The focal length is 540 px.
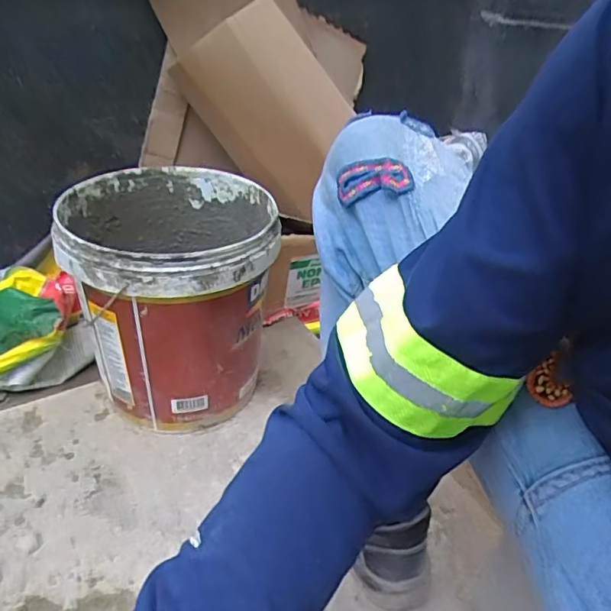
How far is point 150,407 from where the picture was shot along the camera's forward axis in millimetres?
788

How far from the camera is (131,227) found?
857mm

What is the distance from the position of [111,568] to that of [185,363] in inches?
10.32

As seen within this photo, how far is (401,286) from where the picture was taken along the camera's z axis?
0.305m

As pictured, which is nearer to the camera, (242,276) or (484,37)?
(242,276)

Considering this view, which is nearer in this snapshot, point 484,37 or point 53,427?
point 53,427

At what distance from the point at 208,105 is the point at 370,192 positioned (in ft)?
2.273

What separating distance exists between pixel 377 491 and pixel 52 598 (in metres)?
0.481

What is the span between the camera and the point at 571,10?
1332mm

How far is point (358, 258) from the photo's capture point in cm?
47.7

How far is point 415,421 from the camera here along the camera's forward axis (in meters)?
0.289

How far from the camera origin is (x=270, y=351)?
3.214ft

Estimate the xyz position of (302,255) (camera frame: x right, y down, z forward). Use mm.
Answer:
(-7, -96, 1027)

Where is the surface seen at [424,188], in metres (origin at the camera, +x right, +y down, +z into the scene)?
(0.098, -0.096, 0.441)

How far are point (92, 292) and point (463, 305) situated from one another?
1.765 feet

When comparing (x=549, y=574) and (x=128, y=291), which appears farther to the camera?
(x=128, y=291)

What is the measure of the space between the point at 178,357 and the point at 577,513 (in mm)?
557

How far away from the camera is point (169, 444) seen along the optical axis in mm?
800

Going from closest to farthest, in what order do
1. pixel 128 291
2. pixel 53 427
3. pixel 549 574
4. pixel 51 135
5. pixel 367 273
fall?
1. pixel 549 574
2. pixel 367 273
3. pixel 128 291
4. pixel 53 427
5. pixel 51 135

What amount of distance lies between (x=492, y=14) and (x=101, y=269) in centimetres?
126.6

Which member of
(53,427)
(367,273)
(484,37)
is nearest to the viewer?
(367,273)

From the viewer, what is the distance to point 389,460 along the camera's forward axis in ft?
0.996

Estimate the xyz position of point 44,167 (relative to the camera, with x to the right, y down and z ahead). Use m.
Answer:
(-0.484, -0.256, 0.995)
